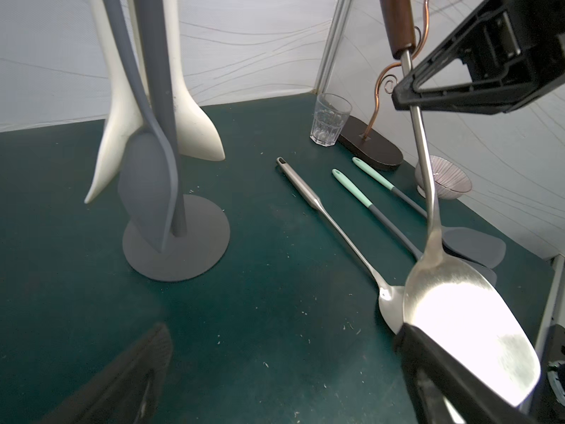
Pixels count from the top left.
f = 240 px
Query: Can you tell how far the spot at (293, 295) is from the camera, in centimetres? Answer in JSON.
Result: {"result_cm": 31.6}
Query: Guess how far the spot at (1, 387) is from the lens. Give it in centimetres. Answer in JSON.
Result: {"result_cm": 21.0}
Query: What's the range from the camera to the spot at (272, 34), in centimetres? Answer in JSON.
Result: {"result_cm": 57.6}
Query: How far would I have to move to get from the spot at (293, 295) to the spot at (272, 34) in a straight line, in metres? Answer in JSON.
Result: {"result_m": 0.577}
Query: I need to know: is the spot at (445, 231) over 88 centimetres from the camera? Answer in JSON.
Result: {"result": false}
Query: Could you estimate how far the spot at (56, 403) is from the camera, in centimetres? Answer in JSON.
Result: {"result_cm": 21.1}
